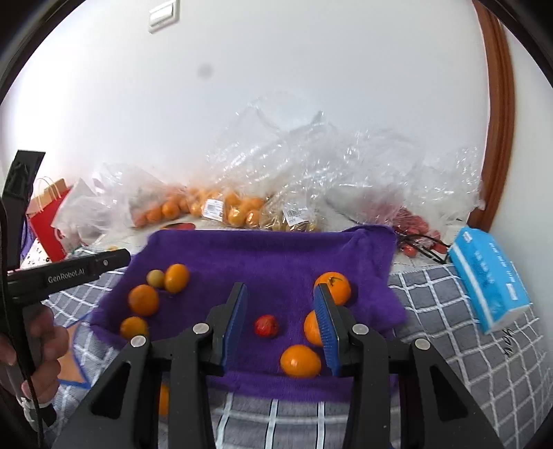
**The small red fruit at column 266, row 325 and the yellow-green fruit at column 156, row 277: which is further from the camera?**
My answer is the yellow-green fruit.

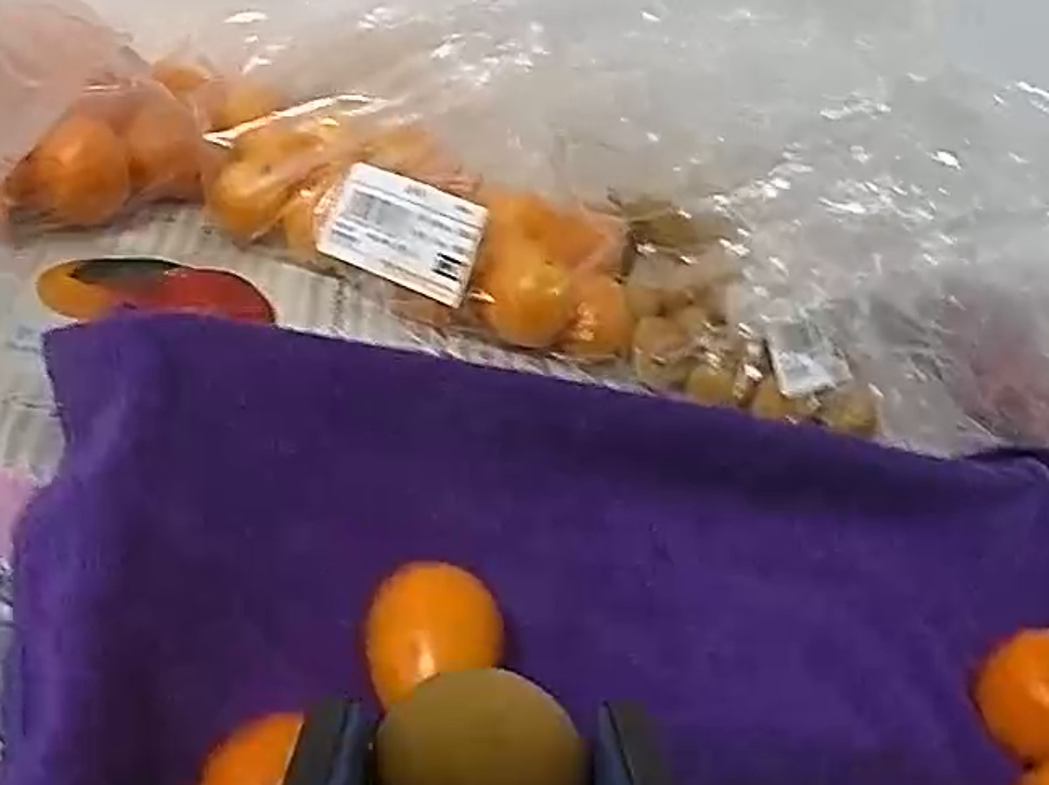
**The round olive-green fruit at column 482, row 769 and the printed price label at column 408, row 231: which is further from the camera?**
My answer is the printed price label.

